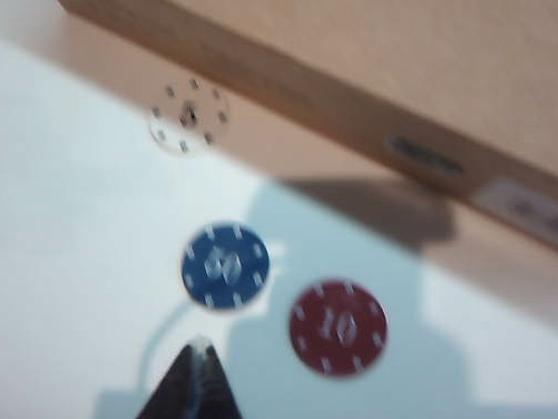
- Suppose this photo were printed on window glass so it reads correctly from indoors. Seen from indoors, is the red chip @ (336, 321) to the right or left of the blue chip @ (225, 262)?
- right
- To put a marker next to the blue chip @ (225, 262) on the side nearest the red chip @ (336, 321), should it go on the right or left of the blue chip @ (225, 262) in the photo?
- right
